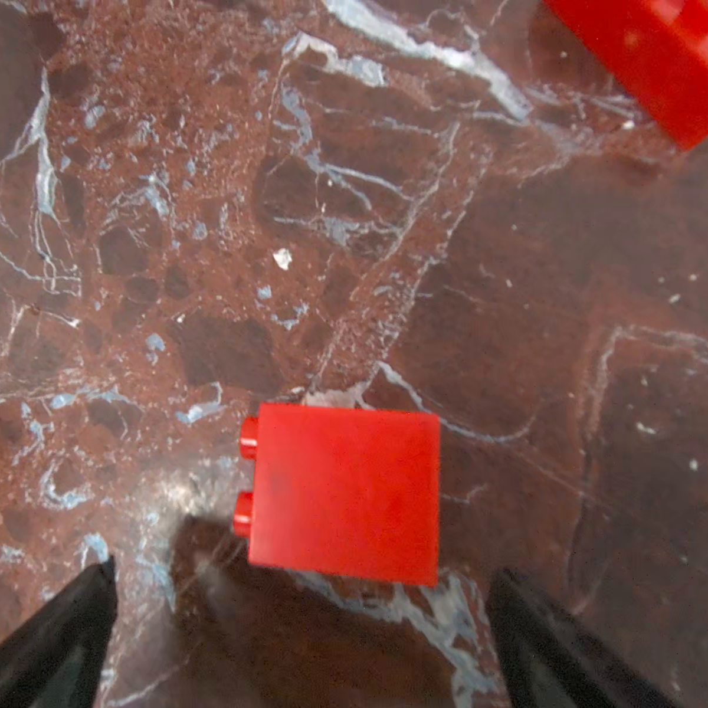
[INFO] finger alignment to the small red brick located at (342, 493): right 1.1 cm, up 2.7 cm
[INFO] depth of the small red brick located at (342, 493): 8.2 cm
